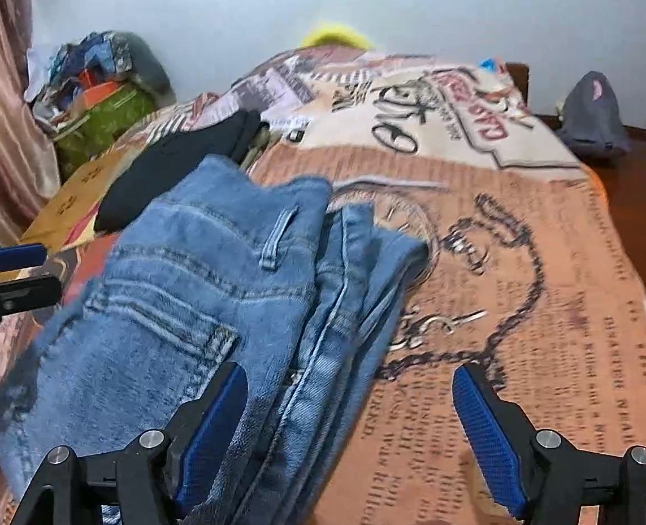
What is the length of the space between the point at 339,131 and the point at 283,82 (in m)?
0.36

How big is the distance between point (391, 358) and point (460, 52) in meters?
1.55

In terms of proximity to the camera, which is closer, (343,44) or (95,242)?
(95,242)

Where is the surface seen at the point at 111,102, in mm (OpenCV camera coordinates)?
(-1038, -788, 1340)

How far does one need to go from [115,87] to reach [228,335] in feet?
5.94

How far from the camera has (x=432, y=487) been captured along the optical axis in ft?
0.45

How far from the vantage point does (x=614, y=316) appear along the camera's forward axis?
0.668 ft

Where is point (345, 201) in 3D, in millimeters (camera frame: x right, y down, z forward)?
(20, -58, 329)

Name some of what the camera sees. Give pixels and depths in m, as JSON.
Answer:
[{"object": "printed bedspread", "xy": [557, 315], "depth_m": 0.219}]

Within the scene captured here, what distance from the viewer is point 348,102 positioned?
573mm

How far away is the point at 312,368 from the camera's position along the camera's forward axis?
6.10 inches

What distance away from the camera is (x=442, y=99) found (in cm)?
43.1

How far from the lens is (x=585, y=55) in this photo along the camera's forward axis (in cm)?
104.4

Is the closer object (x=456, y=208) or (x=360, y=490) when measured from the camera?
(x=360, y=490)

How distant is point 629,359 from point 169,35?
6.492 feet

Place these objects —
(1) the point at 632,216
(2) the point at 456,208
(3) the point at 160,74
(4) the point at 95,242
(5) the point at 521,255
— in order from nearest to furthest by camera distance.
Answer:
(5) the point at 521,255
(2) the point at 456,208
(4) the point at 95,242
(1) the point at 632,216
(3) the point at 160,74

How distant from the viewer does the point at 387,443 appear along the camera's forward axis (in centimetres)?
15.7

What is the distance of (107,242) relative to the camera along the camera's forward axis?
41.0 cm
